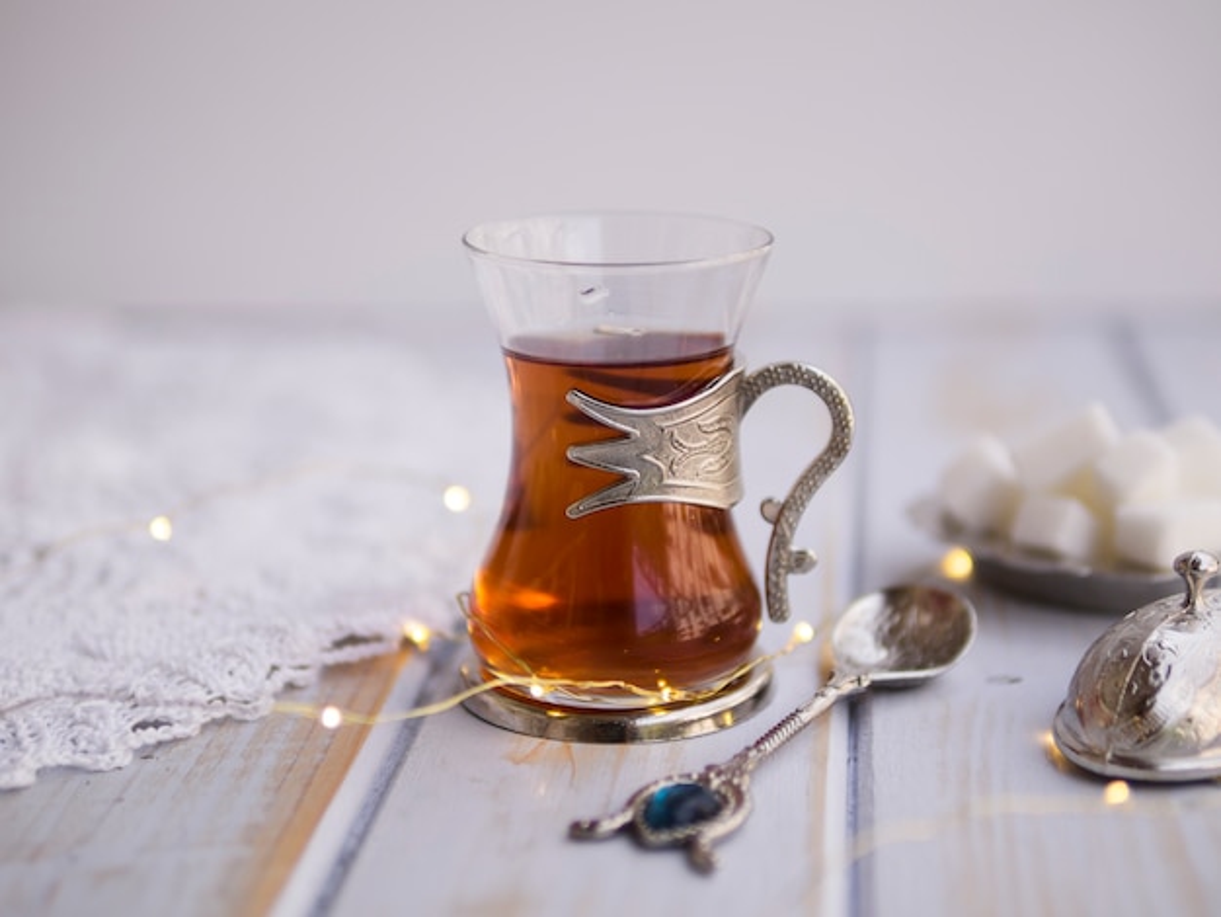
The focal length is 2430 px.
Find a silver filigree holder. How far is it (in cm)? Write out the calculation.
Position in the image: (703, 480)
Endpoints: (586, 738), (773, 363)
Apparent size = sqrt((773 - 586)**2 + (738 - 363)**2) = 419 px
True size ~ 8.0 cm
Depth = focal length * true size / apparent size = 2430 * 8.0 / 419 = 46.4 cm
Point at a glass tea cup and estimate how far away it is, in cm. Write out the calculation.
Position in the image: (630, 459)
Endpoints: (627, 709), (634, 213)
Apparent size = sqrt((634 - 627)**2 + (709 - 213)**2) = 496 px
True size ~ 9.5 cm
Depth = focal length * true size / apparent size = 2430 * 9.5 / 496 = 46.5 cm
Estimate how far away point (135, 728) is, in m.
0.473
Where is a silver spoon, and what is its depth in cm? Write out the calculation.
Position in the image: (857, 664)
Endpoints: (584, 839), (962, 598)
Apparent size = sqrt((962 - 584)**2 + (839 - 598)**2) = 448 px
True size ~ 9.0 cm
Depth = focal length * true size / apparent size = 2430 * 9.0 / 448 = 48.8 cm
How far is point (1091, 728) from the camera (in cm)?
44.5
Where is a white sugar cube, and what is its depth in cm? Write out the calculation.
Position in the image: (1065, 449)
Endpoints: (1019, 477), (1112, 420)
Apparent size = sqrt((1112 - 1019)**2 + (477 - 420)**2) = 109 px
True size ~ 2.4 cm
Depth = focal length * true size / apparent size = 2430 * 2.4 / 109 = 53.5 cm
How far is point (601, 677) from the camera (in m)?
0.466
